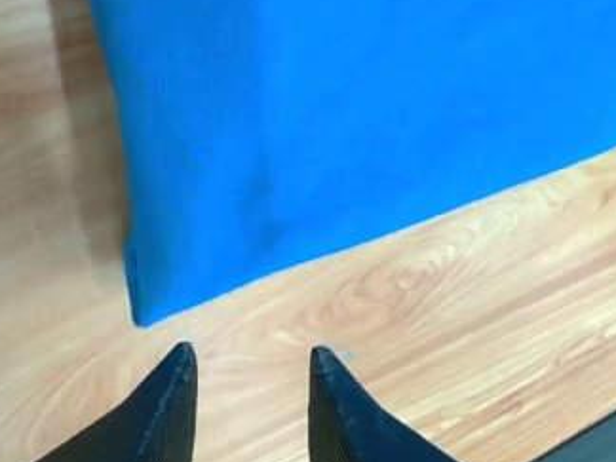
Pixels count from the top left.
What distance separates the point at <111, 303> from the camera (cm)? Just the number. 17.2
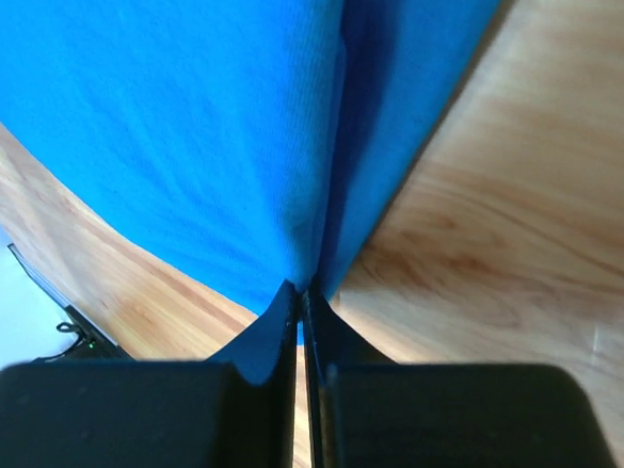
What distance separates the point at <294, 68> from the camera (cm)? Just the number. 9.0
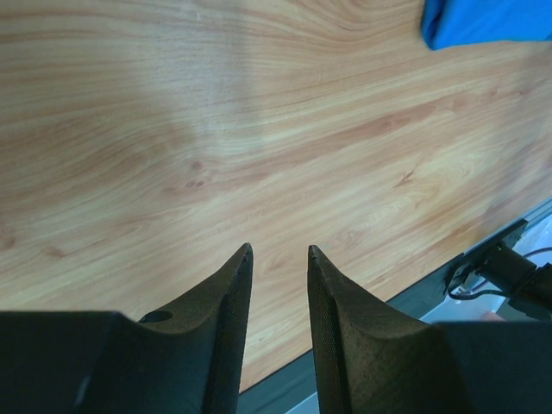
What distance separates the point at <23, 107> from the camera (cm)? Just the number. 12.2
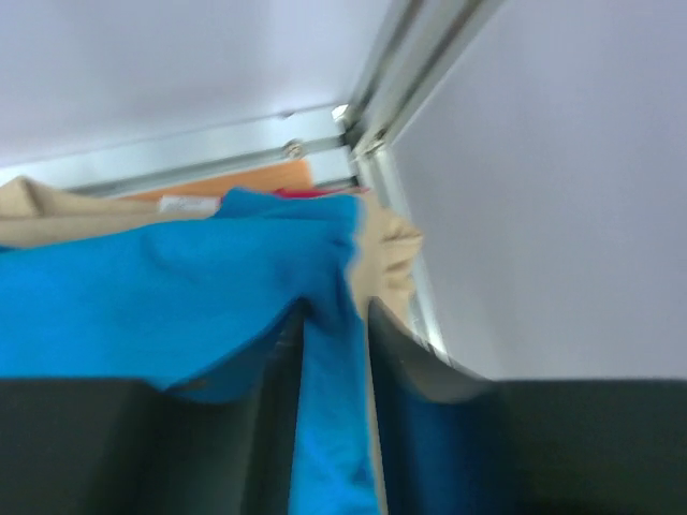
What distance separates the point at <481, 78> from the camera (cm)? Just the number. 18.5
